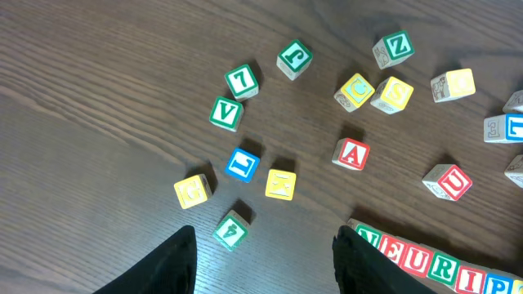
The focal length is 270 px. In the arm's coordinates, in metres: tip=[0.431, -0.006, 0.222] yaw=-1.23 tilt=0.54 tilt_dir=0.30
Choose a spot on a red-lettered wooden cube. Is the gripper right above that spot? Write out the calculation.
Red-lettered wooden cube: at (351, 151)
Where the gripper would land: (257, 190)
Gap right in the picture ≈ 0.104 m
Gap up in the picture ≈ 0.046 m
Picture right, in the arm's axes = (cos(yaw), sin(yaw)) = (cos(-1.23), sin(-1.23)) = (0.334, -0.942)
Picture up, in the arm's axes = (-sin(yaw), cos(yaw)) = (0.942, 0.334)
Move = gap right × picture right + gap up × picture up = 0.104 × (0.334, -0.942) + 0.046 × (0.942, 0.334) = (0.078, -0.083) m
New position = tip + move = (0.431, -0.006) + (0.078, -0.083) = (0.509, -0.089) m
Distance to move = √(0.078² + (-0.083)²) = 0.114 m
Lined up (within 0.02 m)? 0.114 ≥ 0.02, so no
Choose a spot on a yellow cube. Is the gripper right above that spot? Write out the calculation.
Yellow cube: at (279, 189)
Where the gripper would land: (257, 190)
Gap right in the picture ≈ 0.024 m
Gap up in the picture ≈ 0.004 m
Picture right, in the arm's axes = (cos(yaw), sin(yaw)) = (cos(-1.23), sin(-1.23)) = (0.334, -0.942)
Picture up, in the arm's axes = (-sin(yaw), cos(yaw)) = (0.942, 0.334)
Move = gap right × picture right + gap up × picture up = 0.024 × (0.334, -0.942) + 0.004 × (0.942, 0.334) = (0.012, -0.021) m
New position = tip + move = (0.431, -0.006) + (0.012, -0.021) = (0.443, -0.027) m
Distance to move = √(0.012² + (-0.021)²) = 0.024 m
Lined up (within 0.02 m)? 0.024 ≥ 0.02, so no
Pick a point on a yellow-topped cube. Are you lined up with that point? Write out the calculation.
Yellow-topped cube: at (393, 94)
Where the gripper would land: (257, 190)
Gap right in the picture ≈ 0.152 m
Gap up in the picture ≈ 0.112 m
Picture right, in the arm's axes = (cos(yaw), sin(yaw)) = (cos(-1.23), sin(-1.23)) = (0.334, -0.942)
Picture up, in the arm's axes = (-sin(yaw), cos(yaw)) = (0.942, 0.334)
Move = gap right × picture right + gap up × picture up = 0.152 × (0.334, -0.942) + 0.112 × (0.942, 0.334) = (0.156, -0.106) m
New position = tip + move = (0.431, -0.006) + (0.156, -0.106) = (0.587, -0.112) m
Distance to move = √(0.156² + (-0.106)²) = 0.189 m
Lined up (within 0.02 m)? 0.189 ≥ 0.02, so no
